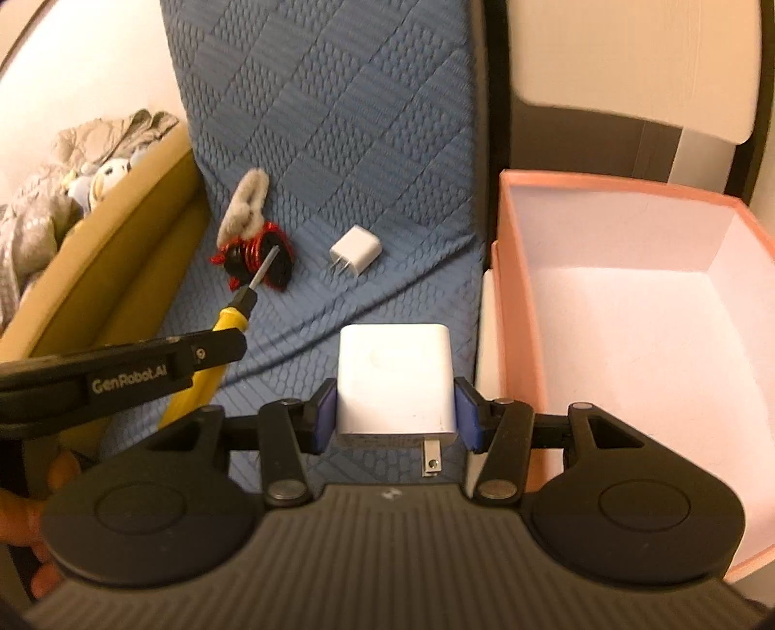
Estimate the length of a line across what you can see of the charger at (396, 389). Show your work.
Real size ≈ 4.9 cm
Opposite edges: (396, 324), (396, 448)
Size in the image = 448 − 324 = 124 px
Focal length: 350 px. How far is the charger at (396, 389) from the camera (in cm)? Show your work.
Depth = focal length × real size ÷ size in the image = 350 × 4.9 ÷ 124 = 13.8 cm
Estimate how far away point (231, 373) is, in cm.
32.9
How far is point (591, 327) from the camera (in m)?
0.317
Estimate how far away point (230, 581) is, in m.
0.033
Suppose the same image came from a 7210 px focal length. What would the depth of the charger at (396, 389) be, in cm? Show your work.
Depth = focal length × real size ÷ size in the image = 7210 × 4.9 ÷ 124 = 284.9 cm
